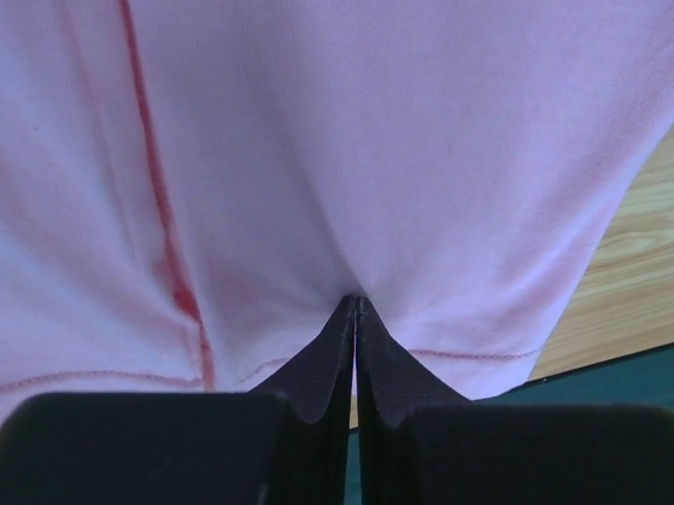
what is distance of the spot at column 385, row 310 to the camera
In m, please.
0.148 meters
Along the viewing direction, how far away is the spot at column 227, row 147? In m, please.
0.105 meters
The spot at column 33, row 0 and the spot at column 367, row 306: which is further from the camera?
the spot at column 367, row 306
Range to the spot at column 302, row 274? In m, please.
0.136 meters
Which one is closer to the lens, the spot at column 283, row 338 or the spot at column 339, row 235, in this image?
the spot at column 339, row 235
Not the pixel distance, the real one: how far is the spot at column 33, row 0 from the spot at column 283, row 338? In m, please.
0.108 meters
